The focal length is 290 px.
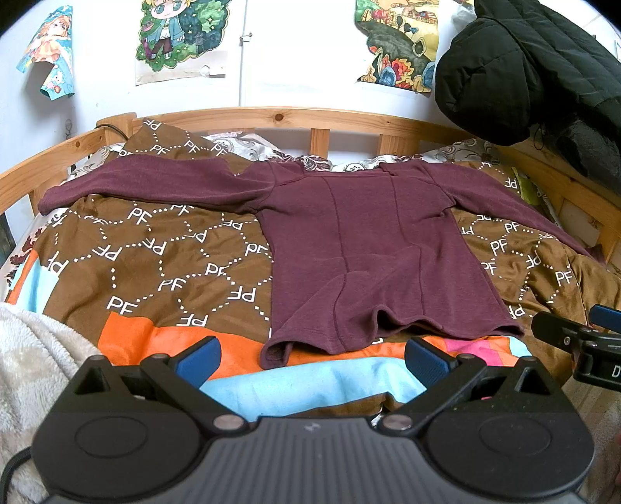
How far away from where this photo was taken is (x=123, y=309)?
262 millimetres

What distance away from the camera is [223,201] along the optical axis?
17.78 inches

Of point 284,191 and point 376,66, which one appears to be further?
point 376,66

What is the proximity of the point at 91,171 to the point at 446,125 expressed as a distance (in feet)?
2.841

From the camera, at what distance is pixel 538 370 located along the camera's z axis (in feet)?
0.230

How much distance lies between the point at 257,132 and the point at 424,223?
0.442m

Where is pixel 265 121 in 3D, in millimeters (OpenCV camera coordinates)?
(-113, -352, 611)

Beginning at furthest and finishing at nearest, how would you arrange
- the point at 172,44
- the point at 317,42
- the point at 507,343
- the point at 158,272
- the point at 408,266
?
the point at 317,42
the point at 172,44
the point at 408,266
the point at 158,272
the point at 507,343

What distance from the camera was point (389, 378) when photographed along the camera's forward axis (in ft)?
0.686

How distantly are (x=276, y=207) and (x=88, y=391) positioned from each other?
0.443 meters

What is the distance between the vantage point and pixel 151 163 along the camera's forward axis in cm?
40.4

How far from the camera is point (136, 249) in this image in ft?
1.006

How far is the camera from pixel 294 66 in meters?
0.599

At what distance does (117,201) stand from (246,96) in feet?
1.498

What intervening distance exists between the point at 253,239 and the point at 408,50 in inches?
27.45

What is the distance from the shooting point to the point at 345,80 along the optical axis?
64.2cm

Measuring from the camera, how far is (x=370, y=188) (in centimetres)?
52.6

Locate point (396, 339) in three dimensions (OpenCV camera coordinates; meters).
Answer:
(0.091, 0.076, 0.303)

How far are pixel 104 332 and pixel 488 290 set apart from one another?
48.0cm

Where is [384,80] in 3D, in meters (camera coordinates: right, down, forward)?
(0.197, -0.525, 0.658)

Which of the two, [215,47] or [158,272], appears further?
[215,47]

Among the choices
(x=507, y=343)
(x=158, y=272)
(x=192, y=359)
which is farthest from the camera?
(x=158, y=272)

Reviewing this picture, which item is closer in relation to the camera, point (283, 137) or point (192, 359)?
point (192, 359)
